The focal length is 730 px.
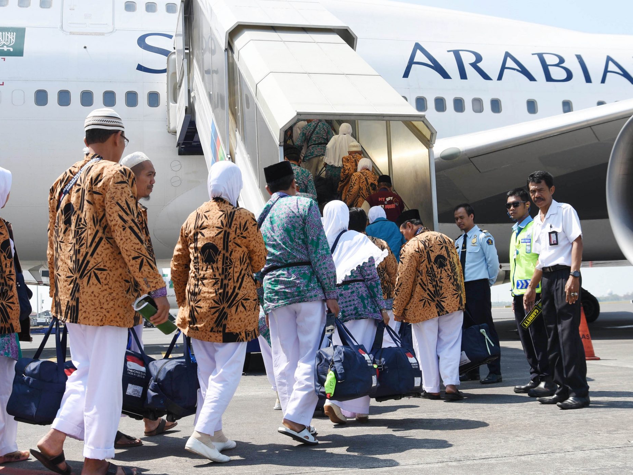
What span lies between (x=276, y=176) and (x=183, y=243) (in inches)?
26.2

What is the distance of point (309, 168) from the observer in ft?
22.7

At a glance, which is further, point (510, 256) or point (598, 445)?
point (510, 256)

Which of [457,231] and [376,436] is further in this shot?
[457,231]

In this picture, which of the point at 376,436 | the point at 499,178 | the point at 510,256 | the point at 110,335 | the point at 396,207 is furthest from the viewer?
the point at 499,178

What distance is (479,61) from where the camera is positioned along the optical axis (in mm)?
10734

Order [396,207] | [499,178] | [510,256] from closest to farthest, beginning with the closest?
[510,256] < [396,207] < [499,178]

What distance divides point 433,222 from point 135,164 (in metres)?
3.24

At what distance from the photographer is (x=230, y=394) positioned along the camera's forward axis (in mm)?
3212

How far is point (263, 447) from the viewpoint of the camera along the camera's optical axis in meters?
3.48

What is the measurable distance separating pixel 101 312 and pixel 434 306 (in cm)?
262

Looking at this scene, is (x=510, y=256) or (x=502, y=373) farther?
(x=502, y=373)

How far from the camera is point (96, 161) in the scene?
2979mm

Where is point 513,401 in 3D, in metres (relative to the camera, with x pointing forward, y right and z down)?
(4.64, 1.23, 1.02)

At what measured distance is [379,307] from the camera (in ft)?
14.1

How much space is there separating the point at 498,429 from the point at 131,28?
7.90m

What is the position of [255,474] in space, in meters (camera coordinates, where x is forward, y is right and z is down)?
(2.88, -0.24, 0.94)

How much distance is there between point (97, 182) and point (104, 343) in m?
0.64

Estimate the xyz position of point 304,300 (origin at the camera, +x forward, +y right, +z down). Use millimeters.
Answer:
(3565, -57, 310)

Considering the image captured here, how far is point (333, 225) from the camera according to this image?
4404mm

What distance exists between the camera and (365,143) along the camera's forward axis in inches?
324

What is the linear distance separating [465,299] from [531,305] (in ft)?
2.68

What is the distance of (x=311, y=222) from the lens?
3636mm
